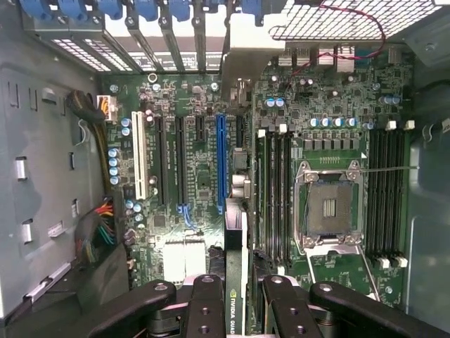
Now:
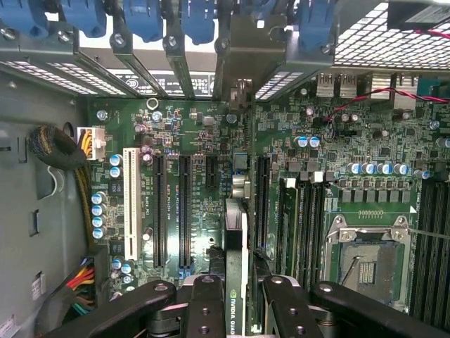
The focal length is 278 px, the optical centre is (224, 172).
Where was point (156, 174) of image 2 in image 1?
[157, 132]
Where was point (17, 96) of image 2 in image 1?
[59, 68]
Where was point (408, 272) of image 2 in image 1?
[363, 206]
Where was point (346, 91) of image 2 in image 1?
[302, 61]
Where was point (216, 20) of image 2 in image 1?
[191, 6]
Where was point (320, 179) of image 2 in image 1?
[285, 130]
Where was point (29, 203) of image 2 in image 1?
[67, 147]
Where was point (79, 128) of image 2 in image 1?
[98, 96]
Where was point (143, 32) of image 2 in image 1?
[146, 14]
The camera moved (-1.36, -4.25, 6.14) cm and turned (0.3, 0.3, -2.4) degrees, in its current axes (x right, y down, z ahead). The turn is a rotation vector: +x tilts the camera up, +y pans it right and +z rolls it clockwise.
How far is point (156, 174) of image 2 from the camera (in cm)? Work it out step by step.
In image 1: (157, 132)
Lens distortion: small
With the camera's turn undone = (157, 132) rotated by (-0.3, -0.3, 2.4) degrees = (157, 131)
Disparity in y = 131 - 174 = -43 px
Pixels from centre = 131 - 172 = -41 px
Depth = (focal length * move down - pixels from centre * move ahead) / disparity = (278 * (-4.25) - (-41) * 6.14) / (-43) = (-1181.5 - (-251.74)) / (-43) = -929.76 / (-43) = 21.6 cm
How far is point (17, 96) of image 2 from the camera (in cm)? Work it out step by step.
In image 1: (59, 68)
Lens distortion: small
With the camera's turn undone = (59, 68) rotated by (-0.3, -0.3, 2.4) degrees = (62, 62)
Disparity in x = 62 - 17 = 45 px
Pixels from centre = 62 - 224 = -162 px
Depth = (focal length * move right - pixels from centre * move ahead) / disparity = (278 * (-1.36) - (-162) * 6.14) / 45 = (-378.08 - (-994.68)) / 45 = 616.6 / 45 = 13.7 cm
